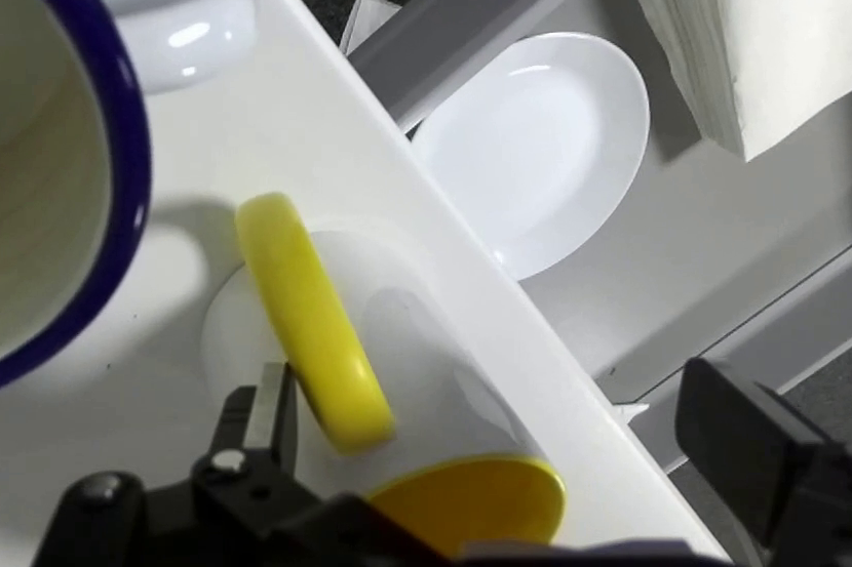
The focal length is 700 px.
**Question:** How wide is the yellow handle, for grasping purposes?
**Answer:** 1.6 cm

